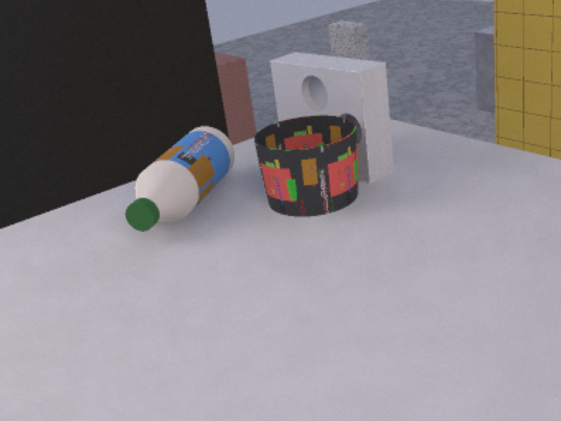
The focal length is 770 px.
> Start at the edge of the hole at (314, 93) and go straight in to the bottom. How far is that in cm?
1.1
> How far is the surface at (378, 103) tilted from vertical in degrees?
0
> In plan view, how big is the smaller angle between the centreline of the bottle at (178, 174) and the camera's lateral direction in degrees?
72
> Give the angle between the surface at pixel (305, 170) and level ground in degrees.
87
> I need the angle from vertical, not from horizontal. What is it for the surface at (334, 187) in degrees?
4
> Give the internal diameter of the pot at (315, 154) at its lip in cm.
10.1
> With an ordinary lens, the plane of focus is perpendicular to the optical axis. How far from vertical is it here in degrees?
24
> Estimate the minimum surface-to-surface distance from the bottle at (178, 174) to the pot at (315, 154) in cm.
5.5
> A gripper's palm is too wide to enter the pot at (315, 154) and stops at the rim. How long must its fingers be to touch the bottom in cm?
6.4
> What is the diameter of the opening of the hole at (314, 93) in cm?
4.0
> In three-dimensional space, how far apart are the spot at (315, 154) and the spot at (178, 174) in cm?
14.0
